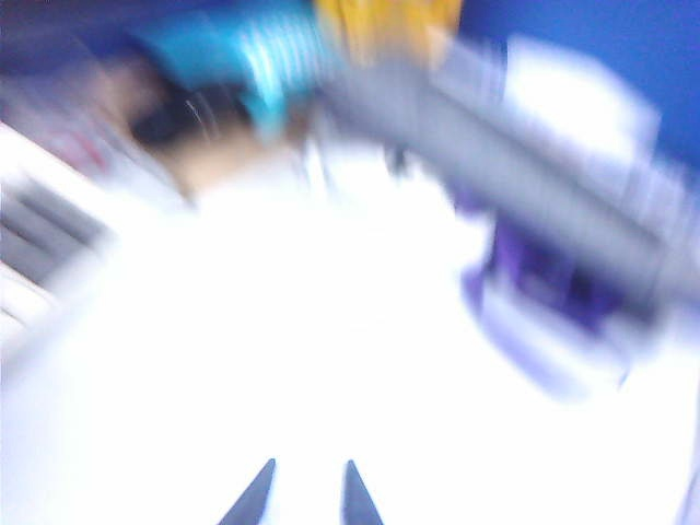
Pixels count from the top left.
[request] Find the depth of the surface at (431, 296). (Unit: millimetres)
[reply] The camera is 423 mm from the surface at (431, 296).
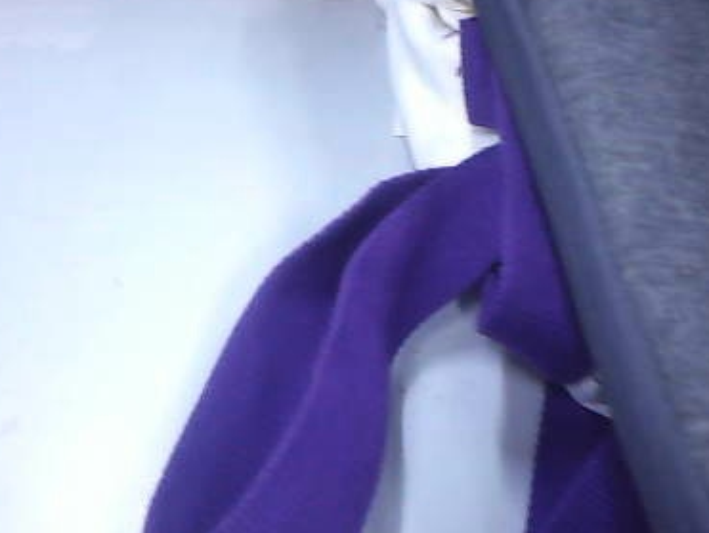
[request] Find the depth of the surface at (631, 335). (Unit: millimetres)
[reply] The camera is 177 mm from the surface at (631, 335).
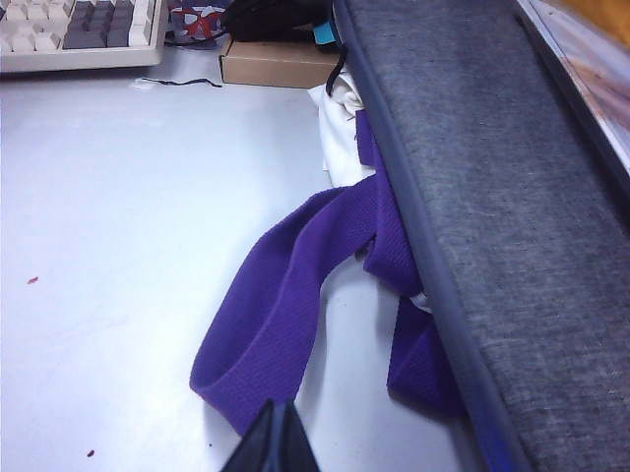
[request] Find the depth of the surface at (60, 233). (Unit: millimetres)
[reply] The camera is 291 mm from the surface at (60, 233).
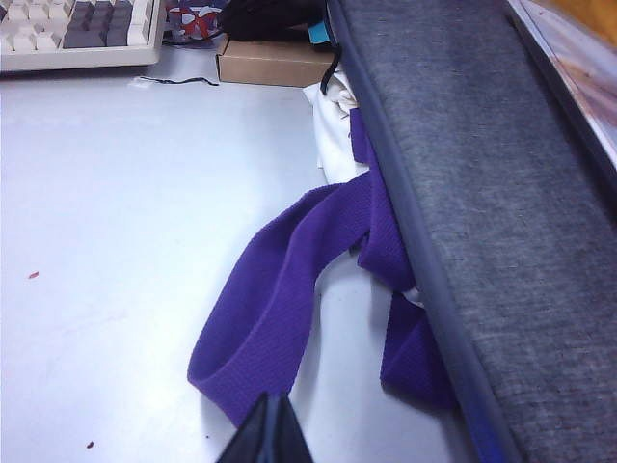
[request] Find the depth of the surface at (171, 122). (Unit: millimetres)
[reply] The camera is 397 mm from the surface at (171, 122).
